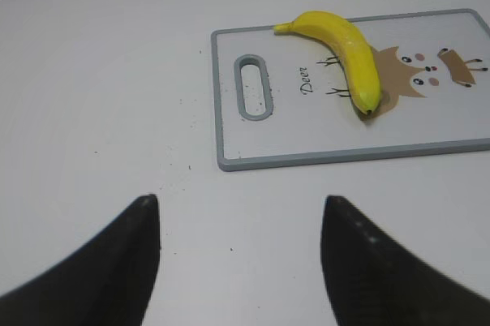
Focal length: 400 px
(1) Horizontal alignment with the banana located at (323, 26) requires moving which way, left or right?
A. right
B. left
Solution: A
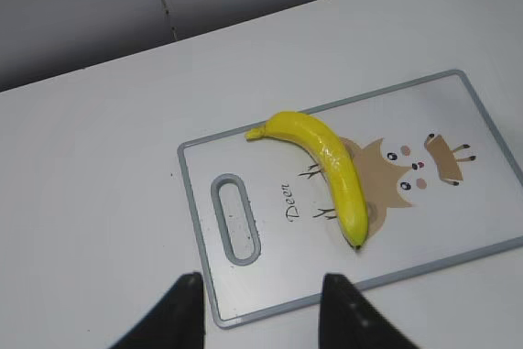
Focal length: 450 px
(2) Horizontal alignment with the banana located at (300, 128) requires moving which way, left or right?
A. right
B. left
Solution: A
